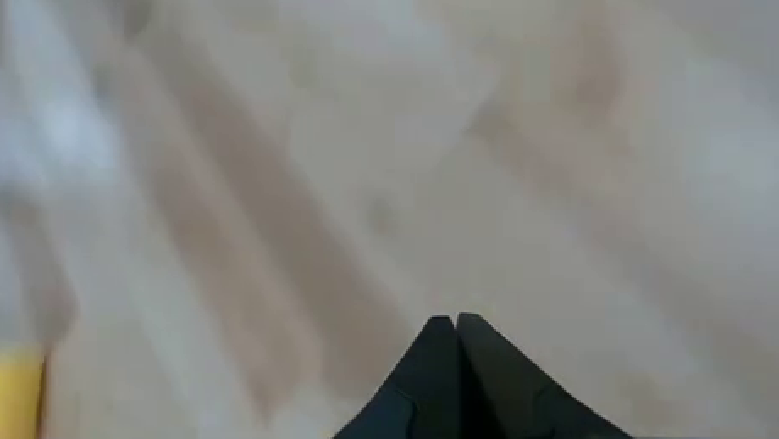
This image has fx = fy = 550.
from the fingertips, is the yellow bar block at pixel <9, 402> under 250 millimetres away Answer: Nope
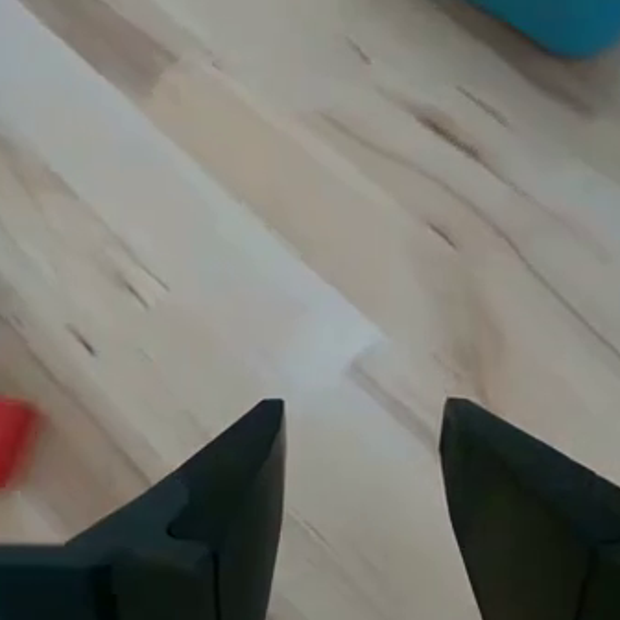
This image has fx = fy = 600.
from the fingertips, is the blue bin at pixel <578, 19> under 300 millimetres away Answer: Yep
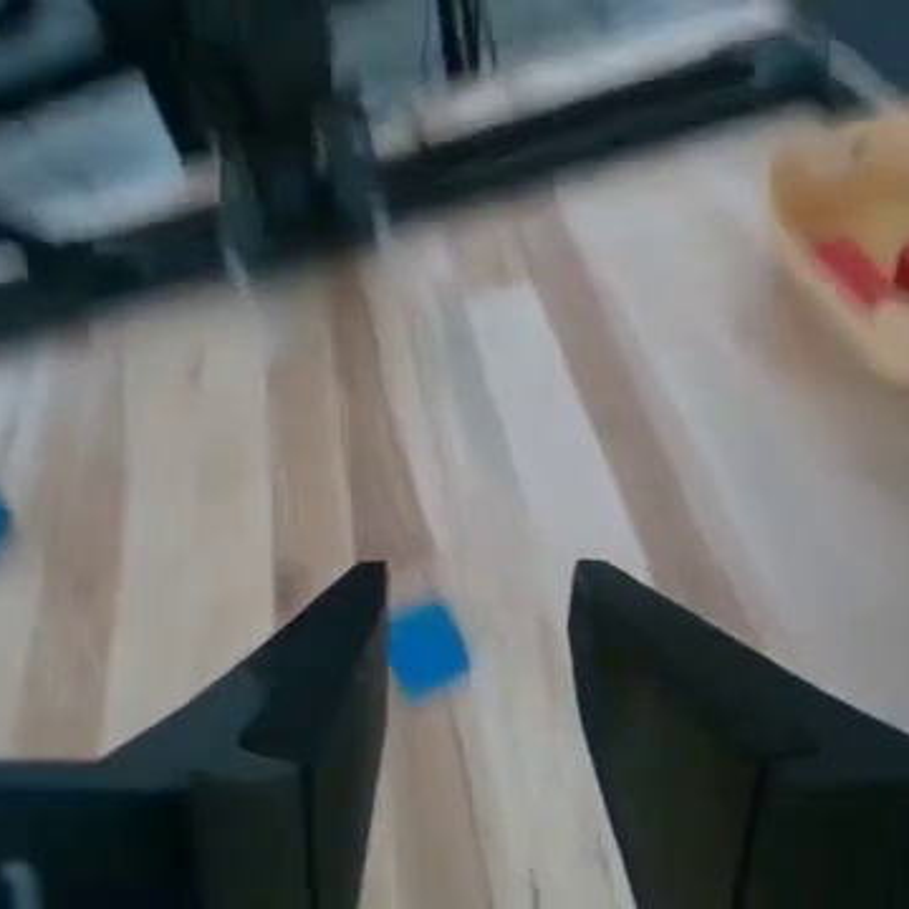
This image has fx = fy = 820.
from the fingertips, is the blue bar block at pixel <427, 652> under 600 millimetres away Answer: Yep
